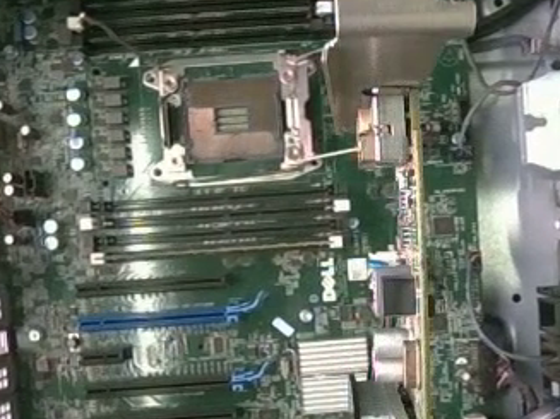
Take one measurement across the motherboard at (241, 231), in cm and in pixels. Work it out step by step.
Actual span ≈ 28.7 cm
Opposite edges: (4, 251), (475, 213)
Span in pixels = √((475 - 4)² + (251 - 213)²) = 473 px
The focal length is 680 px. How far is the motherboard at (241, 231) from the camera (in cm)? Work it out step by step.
Distance from the camera = focal length × actual span / span in pixels = 680 × 28.7 / 473 = 41.3 cm
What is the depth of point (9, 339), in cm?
40.2
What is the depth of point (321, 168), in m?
0.408
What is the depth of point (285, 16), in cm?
40.1
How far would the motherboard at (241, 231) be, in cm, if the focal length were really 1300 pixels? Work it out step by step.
Distance from the camera = focal length × actual span / span in pixels = 1300 × 28.7 / 473 = 78.9 cm
